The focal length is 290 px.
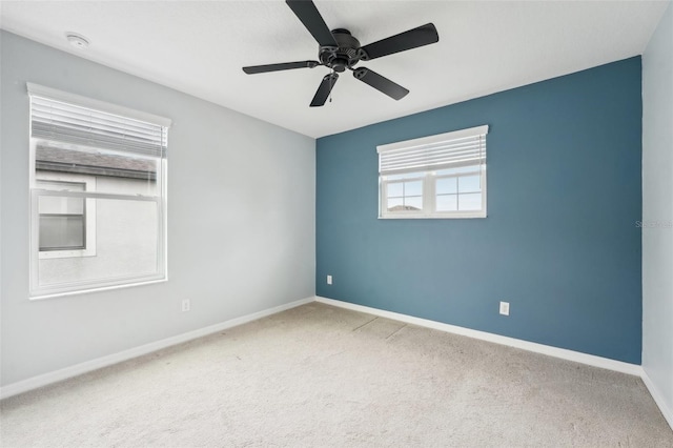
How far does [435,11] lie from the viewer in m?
1.82

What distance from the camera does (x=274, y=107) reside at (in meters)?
3.31

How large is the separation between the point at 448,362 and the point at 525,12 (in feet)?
8.62

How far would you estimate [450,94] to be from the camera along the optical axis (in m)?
2.97

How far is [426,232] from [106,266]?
3.18 meters

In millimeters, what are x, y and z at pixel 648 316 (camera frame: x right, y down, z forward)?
(2304, 680, 2156)

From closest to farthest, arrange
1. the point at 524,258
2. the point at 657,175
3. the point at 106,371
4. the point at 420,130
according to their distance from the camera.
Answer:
the point at 657,175 → the point at 106,371 → the point at 524,258 → the point at 420,130

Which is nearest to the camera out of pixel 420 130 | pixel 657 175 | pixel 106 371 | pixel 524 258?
pixel 657 175

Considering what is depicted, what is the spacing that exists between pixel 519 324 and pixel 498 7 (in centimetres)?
262

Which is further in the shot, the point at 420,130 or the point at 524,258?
the point at 420,130

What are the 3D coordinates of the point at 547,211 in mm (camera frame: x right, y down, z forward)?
(1926, -110, 2666)

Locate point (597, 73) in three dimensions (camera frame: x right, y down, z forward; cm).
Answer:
(219, -126, 244)

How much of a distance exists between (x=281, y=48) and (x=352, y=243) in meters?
2.52

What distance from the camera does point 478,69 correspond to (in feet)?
8.22

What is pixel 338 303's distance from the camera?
4.20 meters

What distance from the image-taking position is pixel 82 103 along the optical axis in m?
2.32

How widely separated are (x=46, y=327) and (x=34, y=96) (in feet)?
5.58

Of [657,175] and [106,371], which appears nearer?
[657,175]

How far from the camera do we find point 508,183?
2.87 metres

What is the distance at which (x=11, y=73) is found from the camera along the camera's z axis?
2.02 metres

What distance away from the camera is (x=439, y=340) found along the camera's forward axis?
2.98 metres

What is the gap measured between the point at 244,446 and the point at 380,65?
2816 millimetres

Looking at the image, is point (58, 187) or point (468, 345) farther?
point (468, 345)
